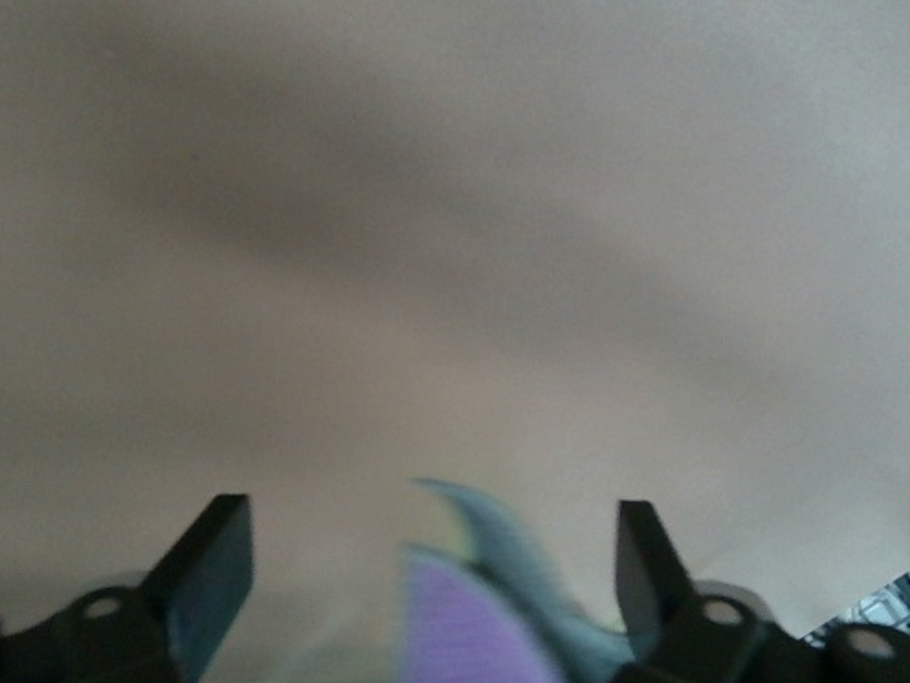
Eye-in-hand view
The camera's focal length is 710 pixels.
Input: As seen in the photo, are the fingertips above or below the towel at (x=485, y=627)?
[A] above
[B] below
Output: [A] above
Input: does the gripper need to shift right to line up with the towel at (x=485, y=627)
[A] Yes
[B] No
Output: [A] Yes
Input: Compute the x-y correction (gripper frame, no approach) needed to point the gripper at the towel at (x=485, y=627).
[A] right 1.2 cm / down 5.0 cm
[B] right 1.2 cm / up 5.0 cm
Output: [A] right 1.2 cm / down 5.0 cm
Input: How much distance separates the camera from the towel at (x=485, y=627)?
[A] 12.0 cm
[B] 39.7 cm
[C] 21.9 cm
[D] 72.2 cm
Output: [C] 21.9 cm
